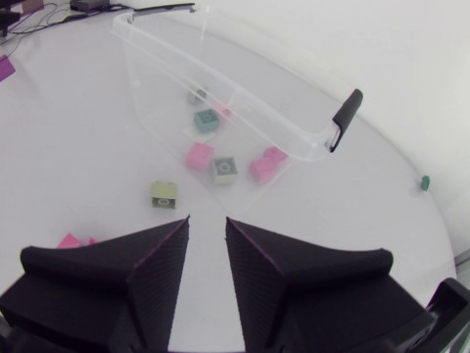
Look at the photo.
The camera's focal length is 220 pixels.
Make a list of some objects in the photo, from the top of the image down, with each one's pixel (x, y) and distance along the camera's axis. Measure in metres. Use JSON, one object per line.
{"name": "clear plastic bin", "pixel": [212, 78], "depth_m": 0.156}
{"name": "teal toy block", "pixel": [191, 97], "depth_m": 0.211}
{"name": "pink toy block", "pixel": [222, 111], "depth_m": 0.173}
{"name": "small green object", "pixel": [163, 194], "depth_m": 0.252}
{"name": "pink toy block", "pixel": [69, 241], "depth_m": 0.196}

